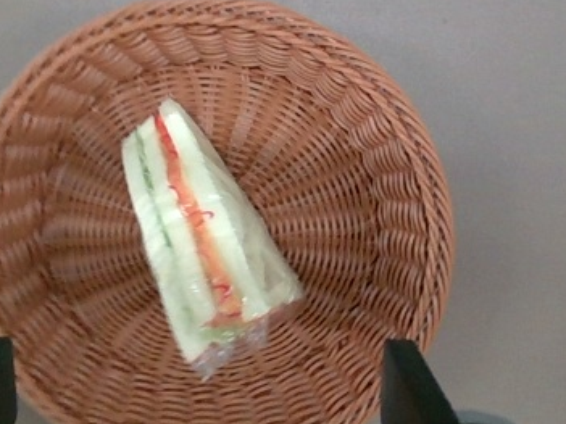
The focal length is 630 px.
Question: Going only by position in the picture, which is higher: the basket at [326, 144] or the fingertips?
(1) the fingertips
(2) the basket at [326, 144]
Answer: 2

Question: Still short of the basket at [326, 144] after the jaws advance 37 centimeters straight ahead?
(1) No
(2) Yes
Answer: 1

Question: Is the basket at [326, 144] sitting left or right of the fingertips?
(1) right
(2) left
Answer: 1

